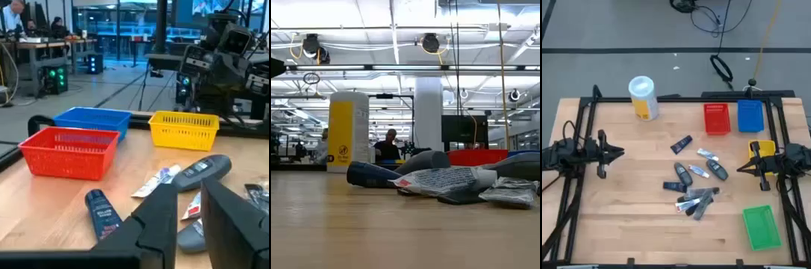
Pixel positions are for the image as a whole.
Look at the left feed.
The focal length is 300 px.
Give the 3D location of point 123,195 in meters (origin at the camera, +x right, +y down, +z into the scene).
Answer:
(-0.015, 0.097, 0.467)

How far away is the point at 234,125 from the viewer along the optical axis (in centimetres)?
73.0

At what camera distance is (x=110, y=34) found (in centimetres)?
425.2

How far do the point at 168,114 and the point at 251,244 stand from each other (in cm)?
67.8

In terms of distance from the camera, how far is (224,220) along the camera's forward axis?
7.5 cm

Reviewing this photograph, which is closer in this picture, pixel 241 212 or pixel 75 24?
pixel 241 212

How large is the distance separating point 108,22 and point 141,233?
14.611ft

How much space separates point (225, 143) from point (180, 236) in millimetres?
387

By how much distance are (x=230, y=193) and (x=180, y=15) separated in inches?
50.61

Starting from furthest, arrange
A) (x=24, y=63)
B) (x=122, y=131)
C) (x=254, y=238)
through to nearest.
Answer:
(x=24, y=63) > (x=122, y=131) > (x=254, y=238)

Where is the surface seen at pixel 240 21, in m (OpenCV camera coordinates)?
(0.222, -0.237, 0.600)

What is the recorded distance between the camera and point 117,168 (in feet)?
1.84

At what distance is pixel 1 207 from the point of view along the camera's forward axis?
43.9cm

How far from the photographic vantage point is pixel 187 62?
1.822 feet

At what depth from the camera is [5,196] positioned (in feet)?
1.54

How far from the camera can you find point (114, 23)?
13.723 ft

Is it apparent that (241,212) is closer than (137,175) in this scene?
Yes

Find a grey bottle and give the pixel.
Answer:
(199, 170)
